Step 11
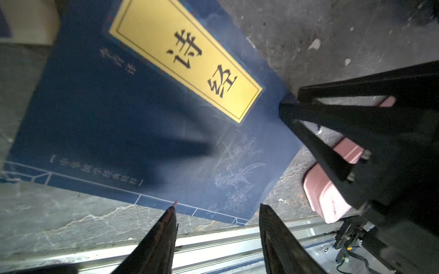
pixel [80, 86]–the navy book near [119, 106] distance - 0.7 inches.
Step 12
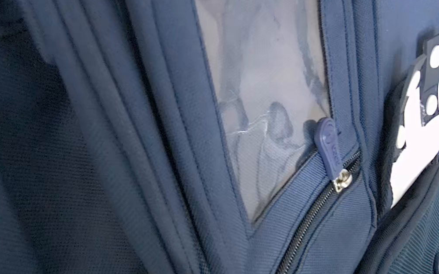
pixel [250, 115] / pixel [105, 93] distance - 2.4 inches.
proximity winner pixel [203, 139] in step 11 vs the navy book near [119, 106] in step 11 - The navy book near [119, 106] in step 11.
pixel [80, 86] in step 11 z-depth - 3.0 inches.
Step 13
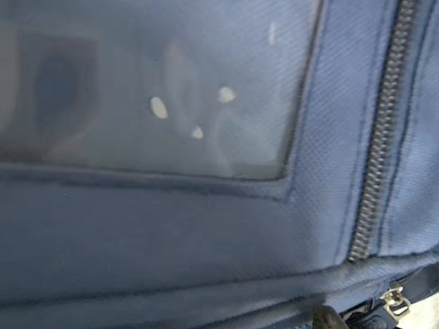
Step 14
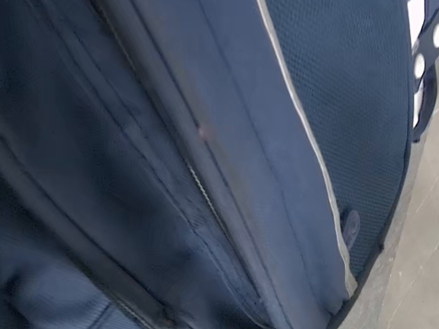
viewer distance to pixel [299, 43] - 6.3 inches.
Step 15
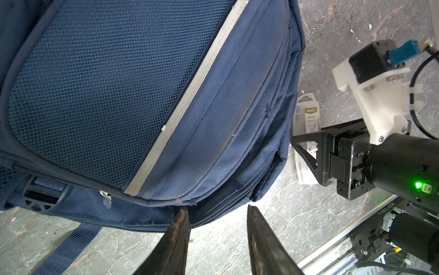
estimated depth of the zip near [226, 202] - 6.4 inches.
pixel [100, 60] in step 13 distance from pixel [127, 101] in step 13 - 0.3 inches.
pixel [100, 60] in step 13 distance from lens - 2.2 inches.
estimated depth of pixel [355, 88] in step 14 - 7.7 inches.
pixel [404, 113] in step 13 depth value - 3.1 inches.
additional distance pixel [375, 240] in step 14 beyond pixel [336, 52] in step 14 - 2.6 inches.
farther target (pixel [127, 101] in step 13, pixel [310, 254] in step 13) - Pixel [310, 254] in step 13.
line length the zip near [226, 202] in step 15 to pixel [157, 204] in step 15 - 2.7 inches.
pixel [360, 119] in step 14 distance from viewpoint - 8.1 inches.
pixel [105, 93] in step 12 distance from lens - 2.9 inches.
